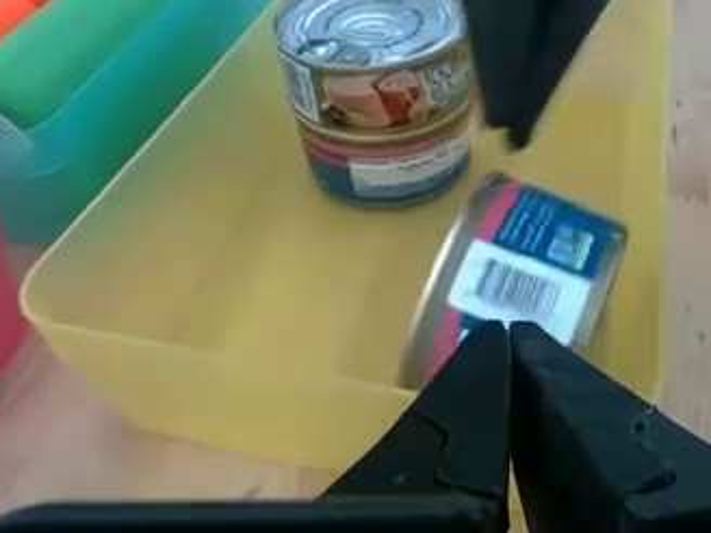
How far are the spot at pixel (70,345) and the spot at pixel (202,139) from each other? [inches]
5.2 inches
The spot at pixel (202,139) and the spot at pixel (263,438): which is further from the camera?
the spot at pixel (202,139)
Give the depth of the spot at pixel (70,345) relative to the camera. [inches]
8.6 inches
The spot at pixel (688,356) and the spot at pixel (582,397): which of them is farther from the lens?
the spot at pixel (688,356)
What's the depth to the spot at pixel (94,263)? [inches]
10.4 inches
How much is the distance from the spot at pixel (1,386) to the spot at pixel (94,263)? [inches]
2.4 inches
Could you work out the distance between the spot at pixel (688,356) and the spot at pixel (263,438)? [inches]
5.9 inches
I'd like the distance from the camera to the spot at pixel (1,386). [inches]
11.0 inches
